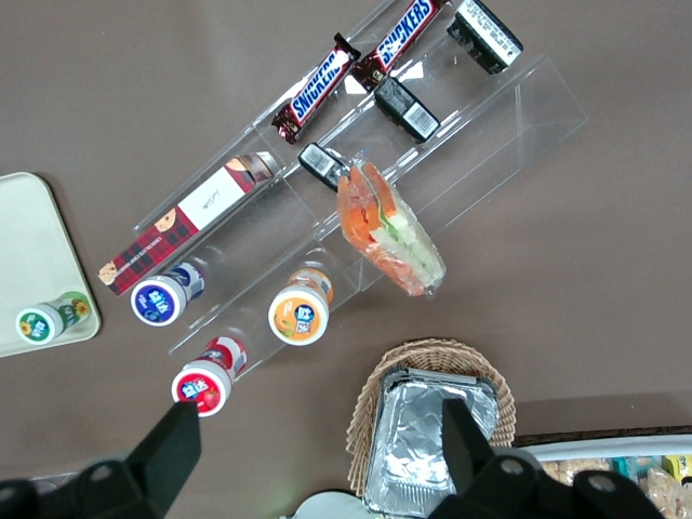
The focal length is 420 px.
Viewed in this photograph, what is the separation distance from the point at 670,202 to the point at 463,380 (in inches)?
14.44

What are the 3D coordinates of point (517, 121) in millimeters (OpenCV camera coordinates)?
(218, -182, 543)

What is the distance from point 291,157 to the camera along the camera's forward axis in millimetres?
571

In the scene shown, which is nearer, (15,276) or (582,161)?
(582,161)

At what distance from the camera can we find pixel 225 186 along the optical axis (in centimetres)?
48.1

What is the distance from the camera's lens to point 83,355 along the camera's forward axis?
0.671 meters

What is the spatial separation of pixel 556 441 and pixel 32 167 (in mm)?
887

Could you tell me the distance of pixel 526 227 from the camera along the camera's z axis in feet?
1.886

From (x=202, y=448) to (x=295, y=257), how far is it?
376 millimetres

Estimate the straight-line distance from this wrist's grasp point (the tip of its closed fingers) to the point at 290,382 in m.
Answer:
0.528

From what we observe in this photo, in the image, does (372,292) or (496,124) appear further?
(372,292)

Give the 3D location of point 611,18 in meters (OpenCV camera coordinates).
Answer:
(0.321, -0.297, 0.508)

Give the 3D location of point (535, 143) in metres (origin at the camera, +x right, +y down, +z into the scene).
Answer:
(0.244, -0.155, 0.548)

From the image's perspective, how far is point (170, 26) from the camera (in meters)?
0.545

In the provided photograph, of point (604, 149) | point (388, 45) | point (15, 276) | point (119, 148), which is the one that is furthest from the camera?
point (15, 276)

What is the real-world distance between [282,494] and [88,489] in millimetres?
713

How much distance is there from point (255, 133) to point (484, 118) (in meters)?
0.307

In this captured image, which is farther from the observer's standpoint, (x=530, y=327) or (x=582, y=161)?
(x=530, y=327)

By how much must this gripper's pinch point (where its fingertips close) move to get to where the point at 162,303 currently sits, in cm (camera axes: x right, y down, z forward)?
(-19.6, -0.6, 29.9)

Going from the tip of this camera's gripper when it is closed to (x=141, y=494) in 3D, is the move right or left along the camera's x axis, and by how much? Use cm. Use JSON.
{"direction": "left", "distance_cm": 4.2}

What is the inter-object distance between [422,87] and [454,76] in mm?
43

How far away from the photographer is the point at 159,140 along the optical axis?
1.906 ft

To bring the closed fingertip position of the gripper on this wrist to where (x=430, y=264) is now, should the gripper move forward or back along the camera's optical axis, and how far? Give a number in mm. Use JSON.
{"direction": "forward", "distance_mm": 251}

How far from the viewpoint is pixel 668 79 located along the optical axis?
20.43 inches

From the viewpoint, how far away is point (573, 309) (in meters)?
0.597

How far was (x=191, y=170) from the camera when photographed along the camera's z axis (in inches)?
23.12

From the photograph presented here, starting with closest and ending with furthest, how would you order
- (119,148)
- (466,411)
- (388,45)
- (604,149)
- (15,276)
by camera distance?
(466,411) → (388,45) → (604,149) → (119,148) → (15,276)
